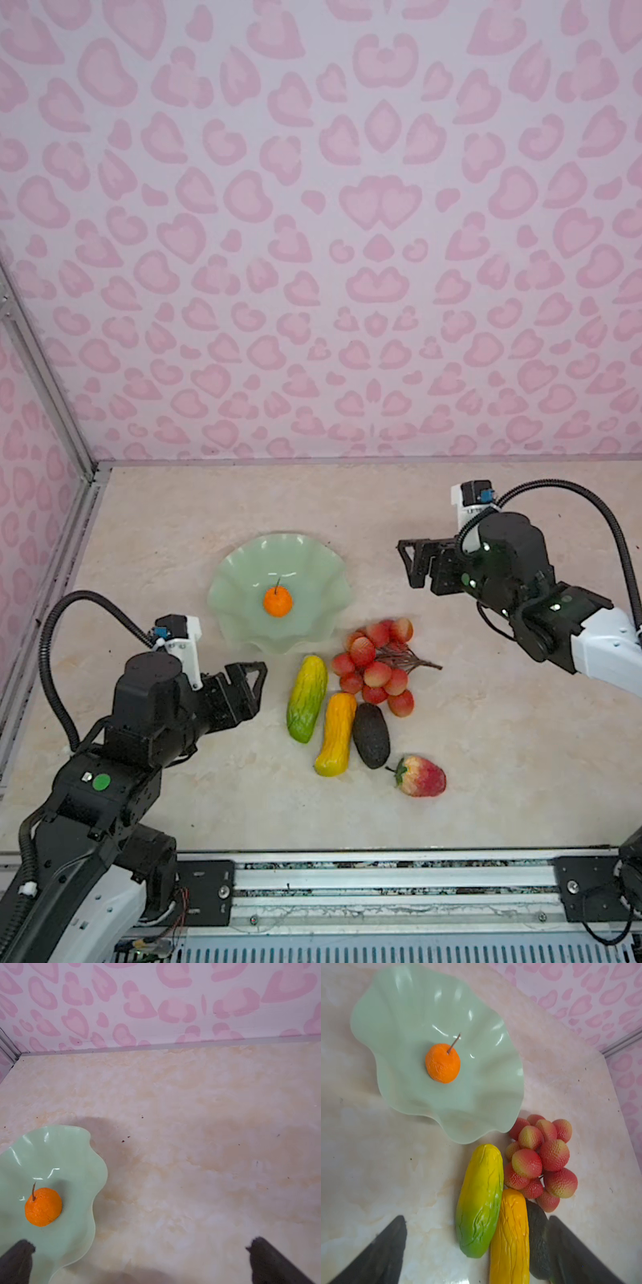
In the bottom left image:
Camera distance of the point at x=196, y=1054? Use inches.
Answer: 17.5
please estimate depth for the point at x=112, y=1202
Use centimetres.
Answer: 32.7
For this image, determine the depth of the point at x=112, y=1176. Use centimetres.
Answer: 34.9
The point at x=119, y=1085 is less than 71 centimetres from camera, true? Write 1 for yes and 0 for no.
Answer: 1
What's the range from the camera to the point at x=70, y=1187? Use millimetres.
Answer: 352
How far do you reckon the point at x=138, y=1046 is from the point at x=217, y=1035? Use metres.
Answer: 0.180
